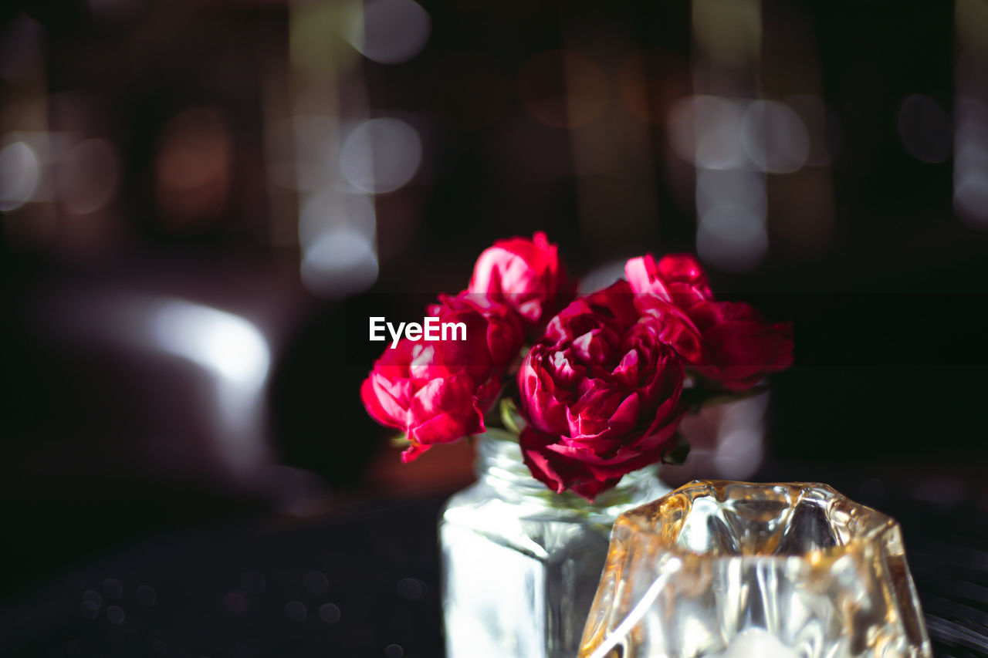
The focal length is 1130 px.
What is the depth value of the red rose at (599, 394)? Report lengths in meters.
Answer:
0.312 m
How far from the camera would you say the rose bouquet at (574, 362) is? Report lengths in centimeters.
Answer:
32.0 cm
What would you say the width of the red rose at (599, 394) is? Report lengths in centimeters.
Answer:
4.8 cm
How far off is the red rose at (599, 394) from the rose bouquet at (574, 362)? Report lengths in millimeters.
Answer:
13 mm
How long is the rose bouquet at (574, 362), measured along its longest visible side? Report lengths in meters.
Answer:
0.125 m
